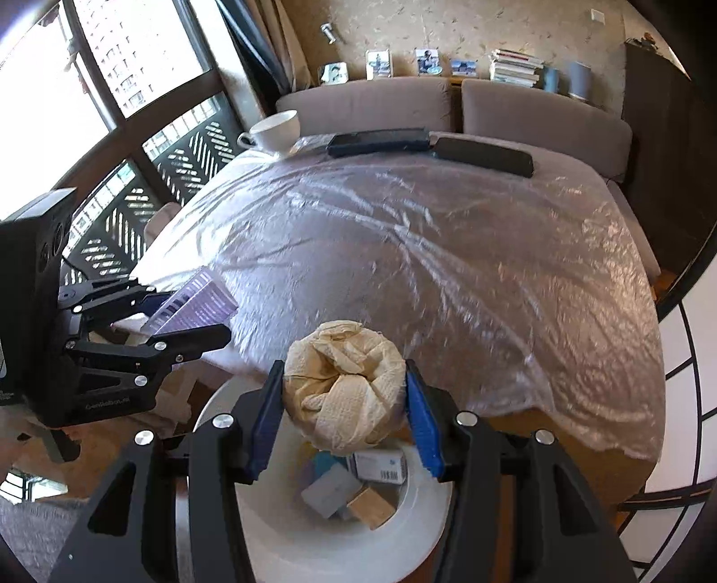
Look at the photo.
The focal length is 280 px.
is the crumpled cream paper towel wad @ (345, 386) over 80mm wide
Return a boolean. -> False
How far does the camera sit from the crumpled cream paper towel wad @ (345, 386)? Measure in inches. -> It's roughly 3.8in from the lens.
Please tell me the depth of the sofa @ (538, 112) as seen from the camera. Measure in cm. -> The camera is 77.2cm from the sofa @ (538, 112).
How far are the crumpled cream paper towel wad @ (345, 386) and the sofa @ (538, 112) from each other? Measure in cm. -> Best guess: 138.1cm.
